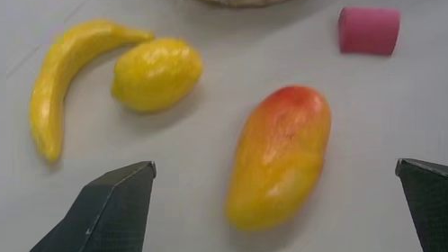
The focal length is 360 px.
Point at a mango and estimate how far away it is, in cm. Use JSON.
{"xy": [279, 155], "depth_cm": 21.5}
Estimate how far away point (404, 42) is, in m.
0.30
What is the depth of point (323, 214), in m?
0.22
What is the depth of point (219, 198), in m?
0.23
